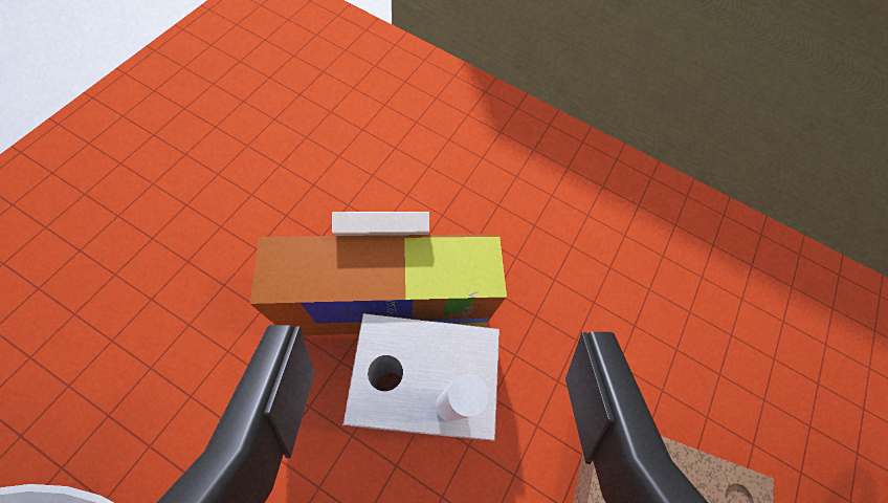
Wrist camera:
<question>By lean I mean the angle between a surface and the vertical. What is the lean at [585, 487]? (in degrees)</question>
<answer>2</answer>
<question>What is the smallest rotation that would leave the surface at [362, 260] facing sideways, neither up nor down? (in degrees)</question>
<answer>90</answer>
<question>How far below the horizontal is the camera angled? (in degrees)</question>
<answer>66</answer>
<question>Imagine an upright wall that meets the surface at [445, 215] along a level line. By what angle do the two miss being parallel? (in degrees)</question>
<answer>90</answer>
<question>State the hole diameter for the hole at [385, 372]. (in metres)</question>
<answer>0.018</answer>
